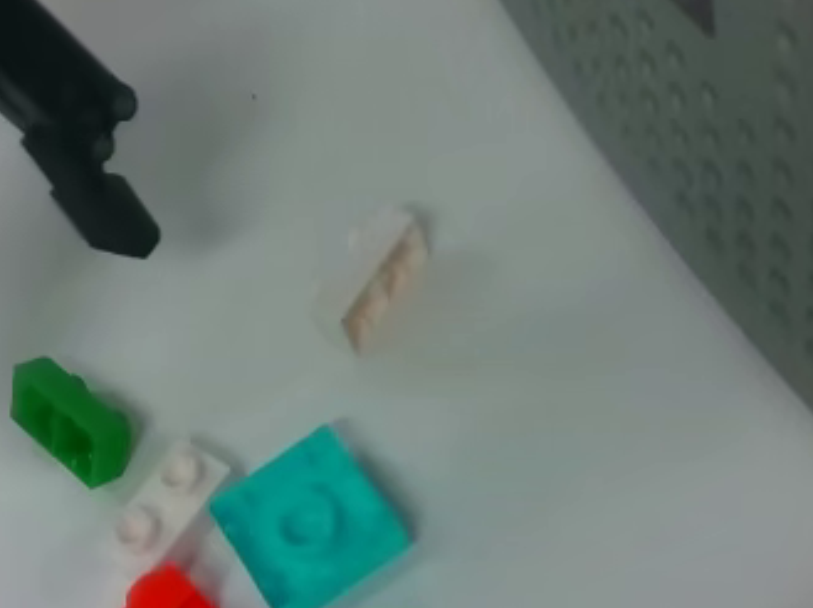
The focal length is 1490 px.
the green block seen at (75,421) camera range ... 0.34 meters
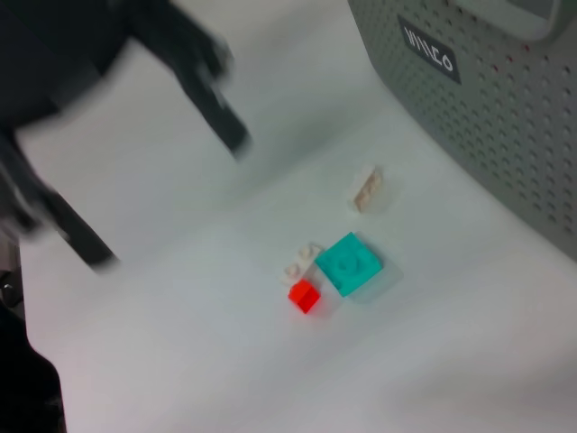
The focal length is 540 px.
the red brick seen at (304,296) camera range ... 0.34 meters
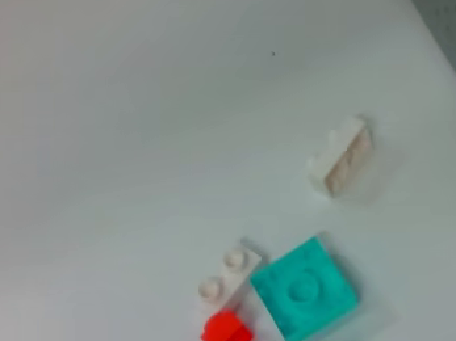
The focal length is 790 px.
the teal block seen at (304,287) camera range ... 0.31 meters
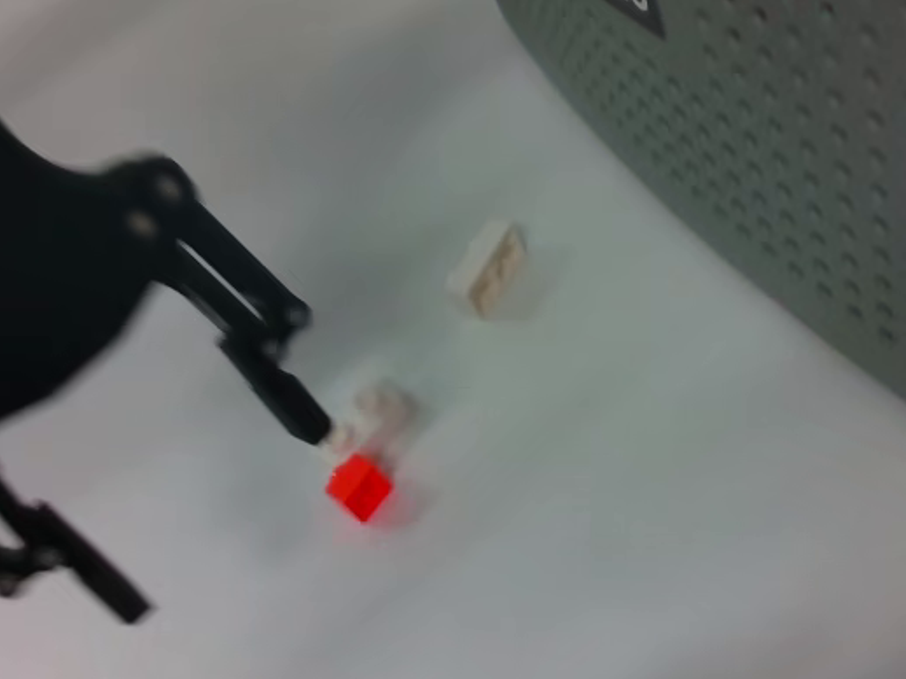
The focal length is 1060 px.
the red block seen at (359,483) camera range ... 0.32 meters
